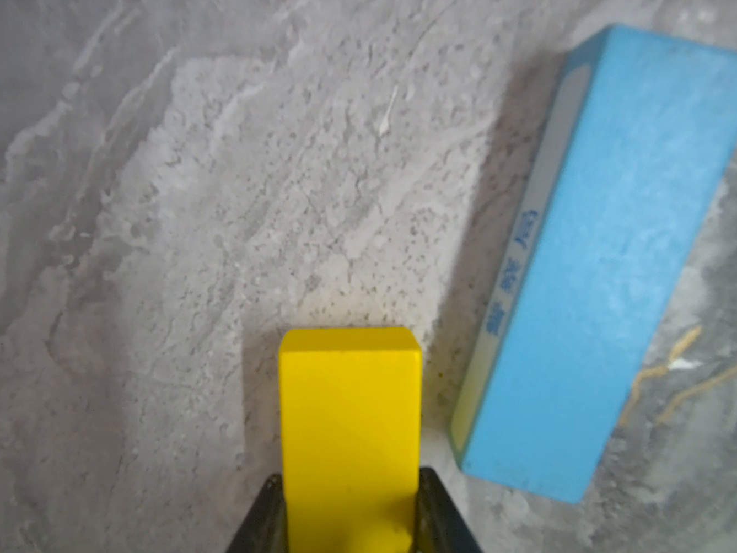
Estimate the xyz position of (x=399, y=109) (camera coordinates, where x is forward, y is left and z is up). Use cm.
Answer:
(8.1, -0.7, 3.4)

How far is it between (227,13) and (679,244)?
3.94 inches

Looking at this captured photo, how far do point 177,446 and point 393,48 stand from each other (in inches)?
4.22

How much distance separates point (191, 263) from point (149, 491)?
2.53 inches

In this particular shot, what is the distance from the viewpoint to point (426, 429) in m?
0.096

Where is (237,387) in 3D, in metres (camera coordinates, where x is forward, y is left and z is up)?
(0.095, 0.034, -0.027)

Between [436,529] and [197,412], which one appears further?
[197,412]

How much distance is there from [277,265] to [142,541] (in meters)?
0.089

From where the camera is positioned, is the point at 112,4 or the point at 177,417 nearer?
the point at 112,4

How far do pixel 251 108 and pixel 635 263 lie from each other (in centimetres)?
8.4

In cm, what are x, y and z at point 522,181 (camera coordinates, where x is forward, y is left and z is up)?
(8.4, -3.4, 2.0)

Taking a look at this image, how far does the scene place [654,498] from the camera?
0.099m

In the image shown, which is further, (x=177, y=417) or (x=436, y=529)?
(x=177, y=417)

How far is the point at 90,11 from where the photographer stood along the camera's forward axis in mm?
77

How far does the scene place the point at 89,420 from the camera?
0.097 m

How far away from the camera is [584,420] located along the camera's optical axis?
0.258ft

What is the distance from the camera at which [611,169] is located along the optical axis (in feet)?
0.232

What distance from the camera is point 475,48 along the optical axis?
7.8 cm

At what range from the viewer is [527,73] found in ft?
0.260

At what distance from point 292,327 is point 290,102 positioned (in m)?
0.049

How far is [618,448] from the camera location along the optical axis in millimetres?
96
